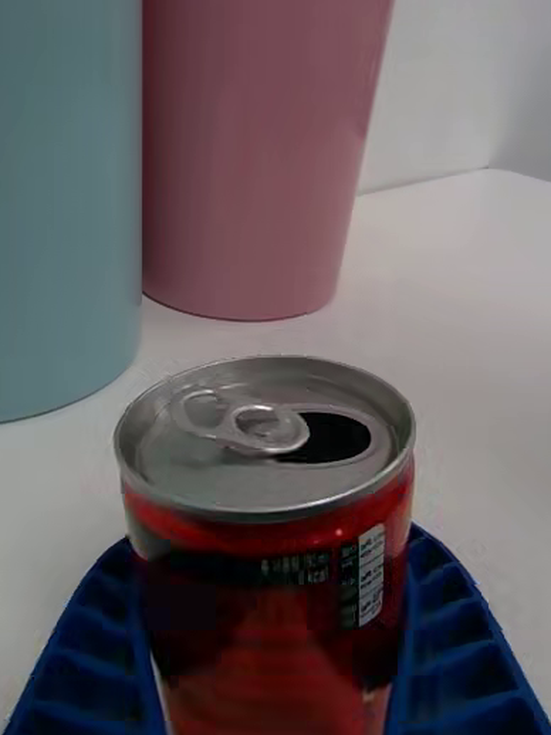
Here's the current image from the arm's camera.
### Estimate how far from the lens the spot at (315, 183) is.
0.313 meters

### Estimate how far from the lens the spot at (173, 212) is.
0.316 meters

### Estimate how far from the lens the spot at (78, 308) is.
0.244 meters

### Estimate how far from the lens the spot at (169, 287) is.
0.349 meters

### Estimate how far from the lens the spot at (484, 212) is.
0.606 meters

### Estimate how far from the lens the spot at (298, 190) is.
0.310 meters

